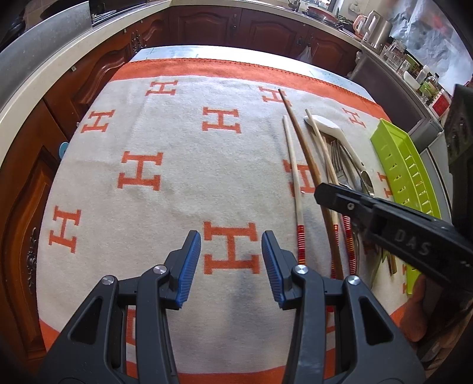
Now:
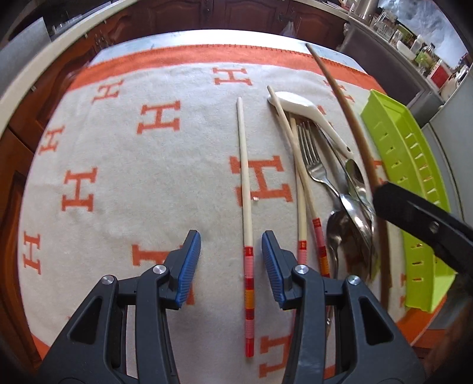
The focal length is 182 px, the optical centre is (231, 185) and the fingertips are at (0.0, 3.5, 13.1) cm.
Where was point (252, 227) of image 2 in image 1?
[302, 212]
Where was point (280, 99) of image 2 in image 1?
[315, 120]
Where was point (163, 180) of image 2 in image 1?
[232, 171]
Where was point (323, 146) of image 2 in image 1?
[344, 160]
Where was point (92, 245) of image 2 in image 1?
[157, 222]
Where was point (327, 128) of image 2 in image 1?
[348, 146]
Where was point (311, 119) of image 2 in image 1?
[337, 138]
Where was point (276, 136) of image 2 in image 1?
[312, 149]
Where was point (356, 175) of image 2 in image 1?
[368, 183]
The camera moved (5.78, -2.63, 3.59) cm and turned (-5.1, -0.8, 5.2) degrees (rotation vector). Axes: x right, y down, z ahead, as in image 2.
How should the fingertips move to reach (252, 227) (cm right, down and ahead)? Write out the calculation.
In image 1: (302, 212)
Lens distortion: too large to triangulate
Depth: about 13.3 cm
Right of the camera = (x - centre x) * depth / focal length = (252 - 231) * 13.3 / 182 = 1.5 cm
Down from the camera = (y - centre y) * depth / focal length = (227 - 185) * 13.3 / 182 = 3.1 cm
Offset = (right, down, depth) - fingertips = (1.5, 3.1, 13.3) - (0.0, 3.5, 13.1) = (1.5, -0.4, 0.2) cm
Between the fingers? yes
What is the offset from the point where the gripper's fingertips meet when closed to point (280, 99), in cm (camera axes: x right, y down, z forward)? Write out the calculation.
In image 1: (315, 120)
Lens distortion: too large to triangulate
Depth: about 17.7 cm
Right of the camera: about 5.3 cm
Down from the camera: about -9.4 cm
Offset = (right, down, depth) - fingertips = (5.3, -9.4, 17.7) - (0.0, 3.5, 13.1) = (5.3, -12.9, 4.6) cm
Between the fingers? no
